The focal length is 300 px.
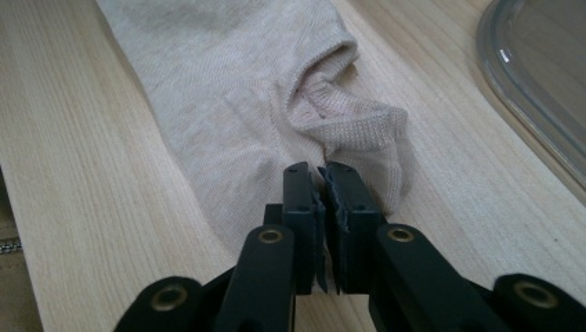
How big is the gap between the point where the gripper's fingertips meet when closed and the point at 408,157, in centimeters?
3.6

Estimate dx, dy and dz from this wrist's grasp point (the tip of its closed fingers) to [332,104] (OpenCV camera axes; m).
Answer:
(0.005, -0.028, -0.005)

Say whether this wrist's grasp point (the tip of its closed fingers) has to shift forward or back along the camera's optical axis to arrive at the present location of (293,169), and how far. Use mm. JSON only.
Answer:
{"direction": "back", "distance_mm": 26}

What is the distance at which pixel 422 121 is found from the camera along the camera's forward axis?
12.0cm

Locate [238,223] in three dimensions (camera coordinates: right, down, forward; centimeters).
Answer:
(-1.9, 2.0, 10.5)

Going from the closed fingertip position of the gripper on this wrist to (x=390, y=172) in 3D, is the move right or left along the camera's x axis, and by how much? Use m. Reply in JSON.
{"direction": "right", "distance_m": 0.022}

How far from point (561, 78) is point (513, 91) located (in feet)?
0.063

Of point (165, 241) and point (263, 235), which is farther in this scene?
point (165, 241)

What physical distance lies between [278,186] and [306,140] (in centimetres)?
1.8

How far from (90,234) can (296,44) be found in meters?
0.115

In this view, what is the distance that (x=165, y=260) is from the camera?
0.386ft

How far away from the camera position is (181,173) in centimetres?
12.7

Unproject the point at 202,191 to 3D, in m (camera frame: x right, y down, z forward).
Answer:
(-0.036, 0.010, 0.121)

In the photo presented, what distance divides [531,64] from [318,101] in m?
0.089

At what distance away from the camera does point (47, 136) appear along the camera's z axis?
14.0 centimetres

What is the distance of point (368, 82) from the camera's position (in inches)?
5.01

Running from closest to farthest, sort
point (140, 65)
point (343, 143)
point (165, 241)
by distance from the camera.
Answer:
point (343, 143), point (165, 241), point (140, 65)

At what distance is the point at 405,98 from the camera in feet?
0.405

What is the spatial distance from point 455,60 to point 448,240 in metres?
0.074

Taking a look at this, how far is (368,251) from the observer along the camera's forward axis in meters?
0.064

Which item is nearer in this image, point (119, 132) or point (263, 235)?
point (263, 235)

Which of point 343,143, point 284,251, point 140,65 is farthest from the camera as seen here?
point 140,65

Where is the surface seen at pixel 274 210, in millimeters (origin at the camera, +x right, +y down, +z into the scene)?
(-5, 12, 80)

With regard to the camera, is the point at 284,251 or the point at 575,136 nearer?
the point at 284,251

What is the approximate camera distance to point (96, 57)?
0.148 metres

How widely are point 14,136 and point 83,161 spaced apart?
41 millimetres

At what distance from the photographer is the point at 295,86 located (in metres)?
0.110
